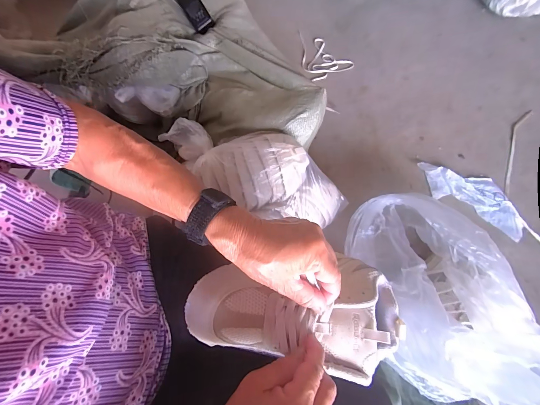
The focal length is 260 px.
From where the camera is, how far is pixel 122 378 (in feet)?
0.795

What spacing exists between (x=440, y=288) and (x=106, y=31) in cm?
95.0

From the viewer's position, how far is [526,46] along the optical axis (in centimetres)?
95.1

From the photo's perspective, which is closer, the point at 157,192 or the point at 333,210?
the point at 157,192

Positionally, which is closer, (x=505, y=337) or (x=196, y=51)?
(x=505, y=337)

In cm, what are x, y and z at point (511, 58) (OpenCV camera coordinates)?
(84.8, -50.7, 92.8)

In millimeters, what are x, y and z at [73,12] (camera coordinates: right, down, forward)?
(-530, -511, 712)

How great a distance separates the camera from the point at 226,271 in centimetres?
31.4

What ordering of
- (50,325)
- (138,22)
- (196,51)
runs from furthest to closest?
(196,51)
(138,22)
(50,325)

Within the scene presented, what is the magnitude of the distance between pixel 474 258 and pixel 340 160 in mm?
426

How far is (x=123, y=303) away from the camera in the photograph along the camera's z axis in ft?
0.862

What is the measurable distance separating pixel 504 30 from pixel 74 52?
1377 mm

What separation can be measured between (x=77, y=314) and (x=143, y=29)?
665mm

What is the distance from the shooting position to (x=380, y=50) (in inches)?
38.30

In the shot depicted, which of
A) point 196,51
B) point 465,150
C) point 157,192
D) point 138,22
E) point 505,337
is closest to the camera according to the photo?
point 157,192

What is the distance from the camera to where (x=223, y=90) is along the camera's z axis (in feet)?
2.341

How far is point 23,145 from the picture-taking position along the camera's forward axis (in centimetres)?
19.4

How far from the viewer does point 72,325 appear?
0.199m

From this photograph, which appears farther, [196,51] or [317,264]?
[196,51]

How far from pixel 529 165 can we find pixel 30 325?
1.128 meters

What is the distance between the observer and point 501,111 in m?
0.863

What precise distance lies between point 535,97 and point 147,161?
1215 mm

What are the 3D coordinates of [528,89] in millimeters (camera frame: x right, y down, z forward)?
(862, -378, 883)
